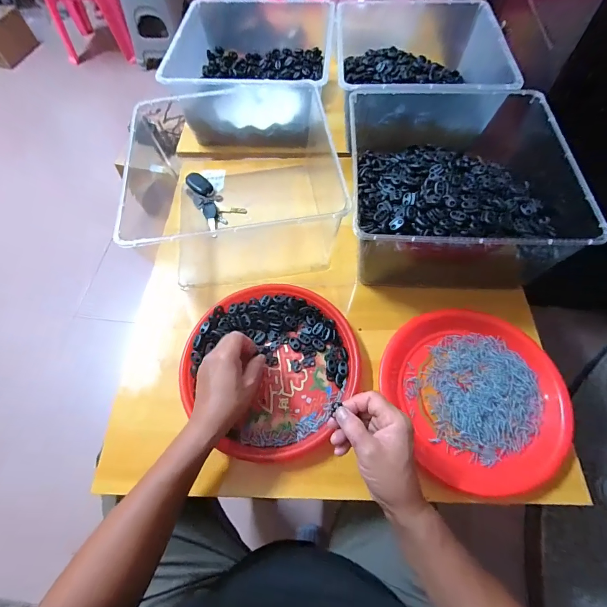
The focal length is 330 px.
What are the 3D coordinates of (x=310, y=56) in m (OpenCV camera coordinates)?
(0.016, -0.563, 0.763)

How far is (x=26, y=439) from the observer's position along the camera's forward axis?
157.2 centimetres

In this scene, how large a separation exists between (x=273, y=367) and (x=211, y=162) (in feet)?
1.486

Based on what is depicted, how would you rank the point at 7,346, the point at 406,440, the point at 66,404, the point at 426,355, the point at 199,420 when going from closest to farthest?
1. the point at 406,440
2. the point at 199,420
3. the point at 426,355
4. the point at 7,346
5. the point at 66,404

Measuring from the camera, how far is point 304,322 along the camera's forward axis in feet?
1.619

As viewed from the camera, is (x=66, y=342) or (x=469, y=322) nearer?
(x=469, y=322)

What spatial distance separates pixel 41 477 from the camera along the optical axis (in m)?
1.547

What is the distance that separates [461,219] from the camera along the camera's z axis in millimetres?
423

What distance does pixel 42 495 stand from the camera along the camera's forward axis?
1532 millimetres

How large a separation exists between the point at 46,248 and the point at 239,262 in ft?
5.548

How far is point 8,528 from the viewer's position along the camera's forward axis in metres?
1.407

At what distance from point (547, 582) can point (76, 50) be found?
9.223 feet

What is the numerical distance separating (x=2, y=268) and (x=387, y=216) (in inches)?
75.60

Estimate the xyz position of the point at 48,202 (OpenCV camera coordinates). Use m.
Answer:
(-1.319, -0.522, 1.732)

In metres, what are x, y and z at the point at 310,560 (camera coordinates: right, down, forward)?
(0.010, 0.345, 0.449)

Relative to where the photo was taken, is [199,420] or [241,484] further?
[241,484]

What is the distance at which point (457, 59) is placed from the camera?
74.0 cm

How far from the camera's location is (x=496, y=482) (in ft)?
1.288

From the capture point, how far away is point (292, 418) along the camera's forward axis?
17.24 inches

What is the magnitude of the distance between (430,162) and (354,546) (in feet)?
1.865

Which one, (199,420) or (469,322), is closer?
(199,420)

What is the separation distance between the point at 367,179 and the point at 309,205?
5.14 inches

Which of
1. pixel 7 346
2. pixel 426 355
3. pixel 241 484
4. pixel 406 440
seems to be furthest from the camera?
pixel 7 346
